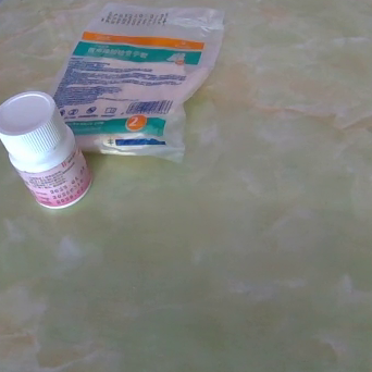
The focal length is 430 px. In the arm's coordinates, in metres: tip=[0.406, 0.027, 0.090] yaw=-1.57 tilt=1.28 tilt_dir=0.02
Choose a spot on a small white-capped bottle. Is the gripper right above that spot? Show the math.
Small white-capped bottle: pixel (42, 149)
Spot straight below the gripper: (211, 365)
Offset right in the picture ≈ -0.065 m
Offset up in the picture ≈ 0.068 m
Picture right, in the arm's axes = (cos(yaw), sin(yaw)) = (cos(-1.57), sin(-1.57)) = (0.001, -1.000)
Picture up, in the arm's axes = (-sin(yaw), cos(yaw)) = (1.000, 0.001)
Move = offset right · picture right + offset up · picture up = -0.065 · (0.001, -1.000) + 0.068 · (1.000, 0.001) = (0.068, 0.065) m
New position = tip + move = (0.406, 0.027) + (0.068, 0.065) = (0.474, 0.092) m
Distance to move = √(0.068² + 0.065²) = 0.094 m
Lined up (within 0.02 m)? 0.094 ≥ 0.02, so no
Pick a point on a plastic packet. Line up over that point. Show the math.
Plastic packet: pixel (136, 78)
Spot straight below the gripper: (211, 365)
Offset right in the picture ≈ -0.040 m
Offset up in the picture ≈ 0.145 m
Picture right, in the arm's axes = (cos(yaw), sin(yaw)) = (cos(-1.57), sin(-1.57)) = (0.001, -1.000)
Picture up, in the arm's axes = (-sin(yaw), cos(yaw)) = (1.000, 0.001)
Move = offset right · picture right + offset up · picture up = -0.040 · (0.001, -1.000) + 0.145 · (1.000, 0.001) = (0.145, 0.040) m
New position = tip + move = (0.406, 0.027) + (0.145, 0.040) = (0.551, 0.067) m
Distance to move = √(0.145² + 0.040²) = 0.150 m
Lined up already (within 0.02 m)? 0.150 ≥ 0.02, so no
